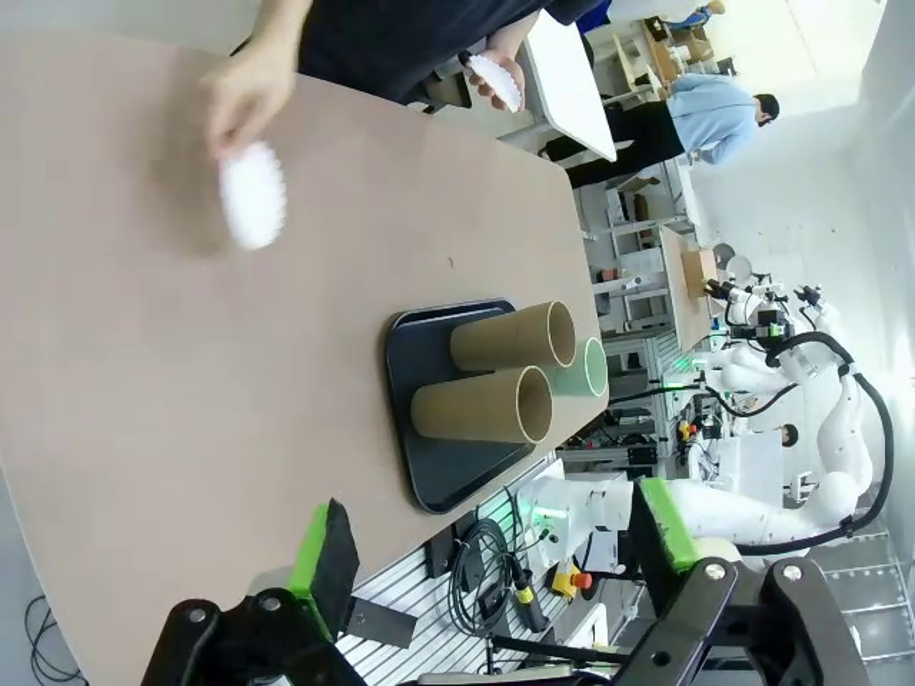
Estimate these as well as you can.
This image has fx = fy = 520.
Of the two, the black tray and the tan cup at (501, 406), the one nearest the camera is the tan cup.
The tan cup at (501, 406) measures 7.3 cm across.
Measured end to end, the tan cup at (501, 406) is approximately 16.8 cm.
